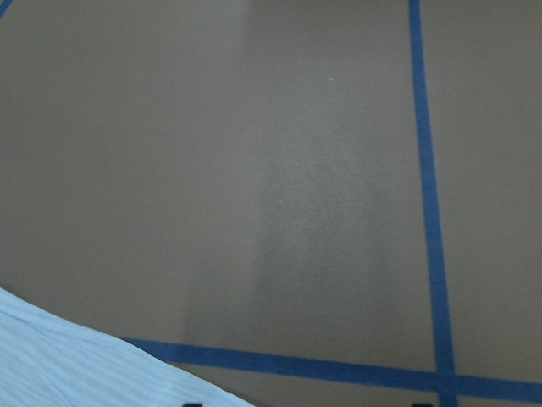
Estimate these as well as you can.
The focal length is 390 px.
> Report the depth value at point [432, 17].
[A] 49.7cm [B] 34.3cm [C] 23.7cm [D] 71.9cm
B
> Taking depth into account, what's the distance between point [383, 131] and point [180, 245]?
[A] 16.6cm [B] 28.5cm [C] 48.9cm
A
> Is point [383, 131] in excess of 38cm from the lens?
[A] No [B] Yes
A
> What depth would a depth sensor at the camera report for point [180, 245]?
[A] 8.2cm [B] 14.5cm [C] 25.3cm
C
> I need to know: is point [135, 337] nearer the camera than point [328, 53] is?
[A] No [B] Yes
B
> Compute the depth of point [10, 322] in camera coordinates.
[A] 23.4cm [B] 7.8cm [C] 13.5cm [D] 40.6cm
A
> what's the real distance point [135, 337] to point [432, 17]
[A] 19.9cm [B] 34.7cm [C] 11.4cm
B
> How far does the camera sit from point [193, 237]?
[A] 25.5cm [B] 17.6cm
A
